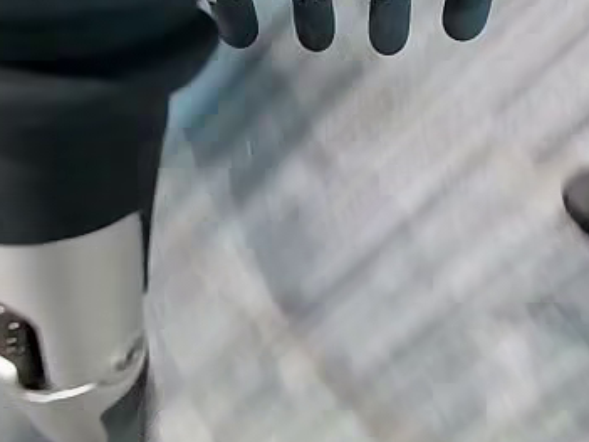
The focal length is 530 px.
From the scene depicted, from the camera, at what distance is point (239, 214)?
0.710 meters

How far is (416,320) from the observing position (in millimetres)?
601

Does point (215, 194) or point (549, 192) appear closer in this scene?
point (549, 192)

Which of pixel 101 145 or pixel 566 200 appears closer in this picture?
pixel 101 145

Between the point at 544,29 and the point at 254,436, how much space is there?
596mm

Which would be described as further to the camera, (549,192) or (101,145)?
(549,192)

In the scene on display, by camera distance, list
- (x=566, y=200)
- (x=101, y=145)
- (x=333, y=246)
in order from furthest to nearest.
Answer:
1. (x=333, y=246)
2. (x=566, y=200)
3. (x=101, y=145)

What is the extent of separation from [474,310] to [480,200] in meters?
0.121

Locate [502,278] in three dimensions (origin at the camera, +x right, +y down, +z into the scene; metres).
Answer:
(0.227, 0.063, 0.560)

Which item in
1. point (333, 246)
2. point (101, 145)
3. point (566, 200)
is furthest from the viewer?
point (333, 246)

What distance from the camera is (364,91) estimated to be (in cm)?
62.4

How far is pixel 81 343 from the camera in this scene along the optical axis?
0.237 feet

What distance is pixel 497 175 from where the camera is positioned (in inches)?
21.96

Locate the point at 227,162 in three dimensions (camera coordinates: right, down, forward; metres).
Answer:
(-0.088, -0.079, 0.719)

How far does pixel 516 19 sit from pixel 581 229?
0.775 feet

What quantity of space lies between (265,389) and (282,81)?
384 mm

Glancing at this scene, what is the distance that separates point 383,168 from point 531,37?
0.215 meters

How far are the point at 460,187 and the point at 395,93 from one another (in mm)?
135

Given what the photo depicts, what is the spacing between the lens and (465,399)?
583 mm

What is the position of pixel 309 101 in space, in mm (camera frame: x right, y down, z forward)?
(19, -150, 660)

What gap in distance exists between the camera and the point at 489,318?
0.569 meters

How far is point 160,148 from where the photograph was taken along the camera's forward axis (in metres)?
0.071

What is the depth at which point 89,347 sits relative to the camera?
0.241ft
